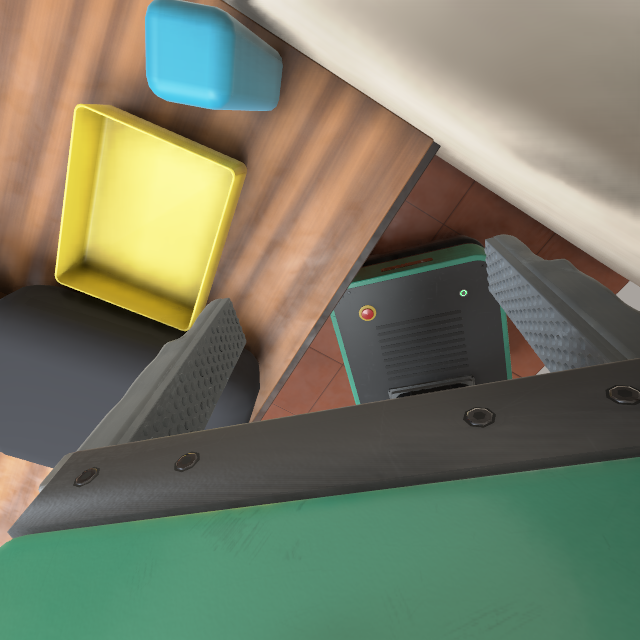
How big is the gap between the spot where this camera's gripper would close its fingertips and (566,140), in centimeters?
9.7

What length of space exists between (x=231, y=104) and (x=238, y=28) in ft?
0.153

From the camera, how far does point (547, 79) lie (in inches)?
2.90

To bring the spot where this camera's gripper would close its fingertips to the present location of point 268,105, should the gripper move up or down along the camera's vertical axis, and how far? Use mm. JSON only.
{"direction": "up", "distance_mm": 205}

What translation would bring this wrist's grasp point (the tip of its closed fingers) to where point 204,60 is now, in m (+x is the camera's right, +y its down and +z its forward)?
(-0.091, -0.157, 0.088)

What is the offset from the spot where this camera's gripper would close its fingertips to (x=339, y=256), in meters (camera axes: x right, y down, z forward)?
(0.010, -0.072, 0.367)

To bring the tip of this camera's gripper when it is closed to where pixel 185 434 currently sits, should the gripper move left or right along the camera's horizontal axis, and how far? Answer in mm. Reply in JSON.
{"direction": "left", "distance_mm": 42}

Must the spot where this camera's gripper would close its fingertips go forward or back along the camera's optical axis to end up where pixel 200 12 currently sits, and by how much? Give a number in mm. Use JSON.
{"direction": "forward", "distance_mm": 79}

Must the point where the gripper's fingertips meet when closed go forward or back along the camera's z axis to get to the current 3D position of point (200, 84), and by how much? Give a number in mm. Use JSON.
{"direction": "forward", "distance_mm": 94}

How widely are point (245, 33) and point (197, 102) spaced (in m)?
0.065

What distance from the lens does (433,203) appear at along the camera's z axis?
1.264 m

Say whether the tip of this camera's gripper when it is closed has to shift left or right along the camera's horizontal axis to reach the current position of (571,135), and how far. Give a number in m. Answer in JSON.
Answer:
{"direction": "right", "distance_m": 0.044}

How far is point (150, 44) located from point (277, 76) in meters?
0.187

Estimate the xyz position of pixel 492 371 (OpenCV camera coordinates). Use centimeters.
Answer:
(49.8, 14.9, 121.1)

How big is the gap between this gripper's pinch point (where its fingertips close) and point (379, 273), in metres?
0.965

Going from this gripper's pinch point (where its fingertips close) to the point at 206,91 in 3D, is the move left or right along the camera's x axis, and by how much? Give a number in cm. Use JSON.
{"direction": "left", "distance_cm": 9.2}

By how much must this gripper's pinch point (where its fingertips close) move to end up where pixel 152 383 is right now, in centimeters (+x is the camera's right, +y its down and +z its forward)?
(-6.8, 3.1, -5.5)

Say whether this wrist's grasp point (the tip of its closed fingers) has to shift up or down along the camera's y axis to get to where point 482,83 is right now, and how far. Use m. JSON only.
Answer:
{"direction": "up", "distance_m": 0.047}

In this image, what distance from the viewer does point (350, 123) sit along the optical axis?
0.481 m

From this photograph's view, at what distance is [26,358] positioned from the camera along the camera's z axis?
1.651 feet
